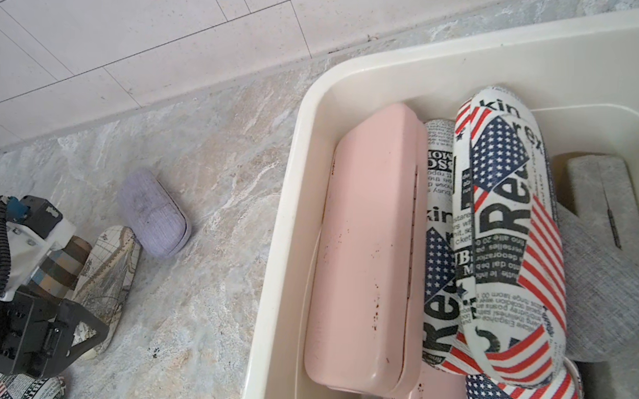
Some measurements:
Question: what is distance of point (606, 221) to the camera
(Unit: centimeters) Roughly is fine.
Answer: 22 cm.

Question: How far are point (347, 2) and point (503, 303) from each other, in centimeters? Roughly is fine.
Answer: 45 cm.

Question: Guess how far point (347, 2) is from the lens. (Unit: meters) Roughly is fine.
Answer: 0.50 m.

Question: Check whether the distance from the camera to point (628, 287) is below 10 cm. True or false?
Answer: False.

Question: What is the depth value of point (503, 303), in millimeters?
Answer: 156 mm.

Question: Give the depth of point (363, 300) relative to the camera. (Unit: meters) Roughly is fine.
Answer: 0.18 m.

